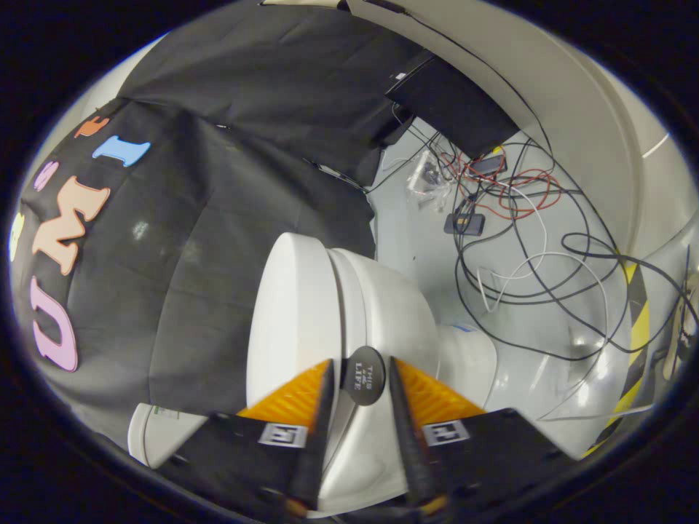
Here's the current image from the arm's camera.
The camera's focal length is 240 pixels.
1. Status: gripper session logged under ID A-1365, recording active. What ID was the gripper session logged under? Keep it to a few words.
ID A-1365
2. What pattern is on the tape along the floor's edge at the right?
It has diagonal black and yellow stripes.
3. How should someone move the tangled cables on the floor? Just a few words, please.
Gently untangle, without yanking
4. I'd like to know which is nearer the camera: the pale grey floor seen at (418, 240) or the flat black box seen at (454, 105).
The flat black box.
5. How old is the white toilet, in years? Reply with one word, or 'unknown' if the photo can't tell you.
Unknown
